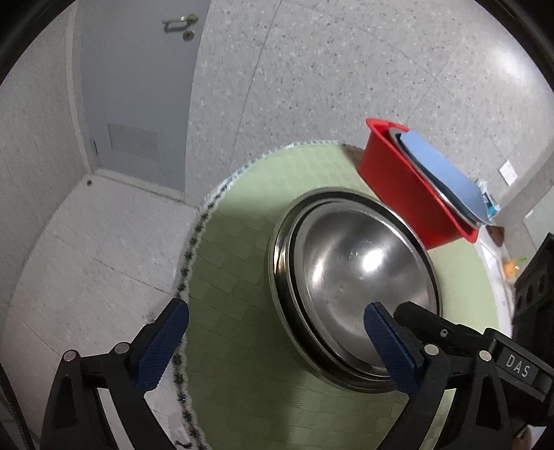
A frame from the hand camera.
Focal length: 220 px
Could you check which is nearer to the camera, the point at (x=171, y=205) or the point at (x=330, y=407)?
A) the point at (x=330, y=407) B) the point at (x=171, y=205)
Answer: A
Could you check which is nearer to the camera, the point at (x=409, y=351) or the point at (x=350, y=106)?
A) the point at (x=409, y=351) B) the point at (x=350, y=106)
Answer: A
Could you check which is nearer to the camera, the point at (x=147, y=224) or the point at (x=449, y=191)?
A) the point at (x=147, y=224) B) the point at (x=449, y=191)
Answer: B
